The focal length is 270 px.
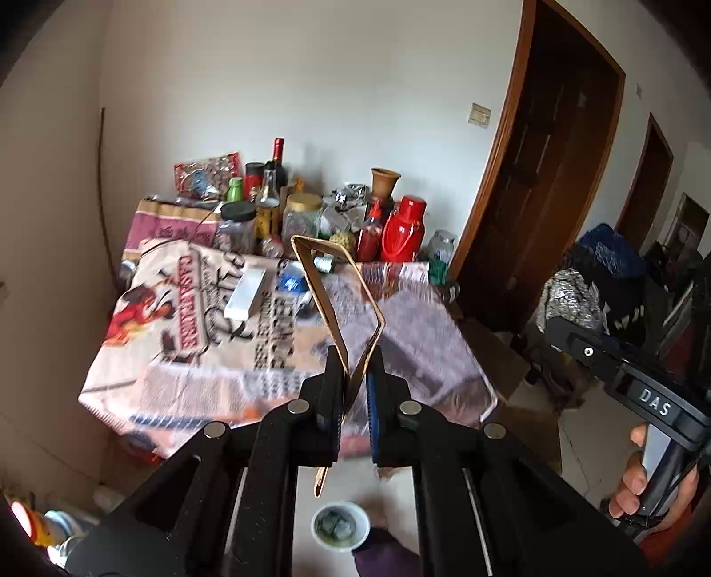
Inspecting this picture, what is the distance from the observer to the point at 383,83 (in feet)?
2.27

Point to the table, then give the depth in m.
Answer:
[285,337], 0.484 m

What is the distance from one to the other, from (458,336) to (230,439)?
0.57 meters

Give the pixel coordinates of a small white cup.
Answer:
(340, 526)

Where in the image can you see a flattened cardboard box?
(339, 302)

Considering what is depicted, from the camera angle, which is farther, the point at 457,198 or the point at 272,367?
the point at 457,198

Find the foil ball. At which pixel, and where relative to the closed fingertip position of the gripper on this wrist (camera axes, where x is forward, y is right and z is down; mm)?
(569,298), offset (10, 142, -27)

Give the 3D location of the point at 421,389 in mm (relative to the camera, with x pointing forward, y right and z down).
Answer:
(442, 115, 178)

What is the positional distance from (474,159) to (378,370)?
1058 millimetres

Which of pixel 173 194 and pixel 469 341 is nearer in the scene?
pixel 173 194

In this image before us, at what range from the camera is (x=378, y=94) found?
71.8cm

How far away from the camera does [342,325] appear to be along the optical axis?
53.7cm

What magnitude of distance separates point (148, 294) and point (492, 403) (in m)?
0.73

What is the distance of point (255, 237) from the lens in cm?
62.8

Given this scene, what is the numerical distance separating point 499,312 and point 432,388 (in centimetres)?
168.8

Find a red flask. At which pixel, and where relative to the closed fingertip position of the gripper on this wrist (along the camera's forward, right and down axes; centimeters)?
(402, 231), offset (53.4, 11.8, -17.1)

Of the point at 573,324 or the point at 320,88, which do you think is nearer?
the point at 573,324

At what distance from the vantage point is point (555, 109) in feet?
3.55

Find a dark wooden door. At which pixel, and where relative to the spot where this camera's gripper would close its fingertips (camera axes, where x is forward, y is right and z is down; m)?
[556, 178], offset (1.116, 1.230, -0.698)

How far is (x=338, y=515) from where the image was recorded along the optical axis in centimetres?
70.0

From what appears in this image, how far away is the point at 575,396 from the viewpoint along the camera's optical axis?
117.6cm

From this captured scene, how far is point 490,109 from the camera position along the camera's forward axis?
0.77 metres

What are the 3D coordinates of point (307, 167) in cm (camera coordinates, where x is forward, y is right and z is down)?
(84.1, -15.9, -39.3)
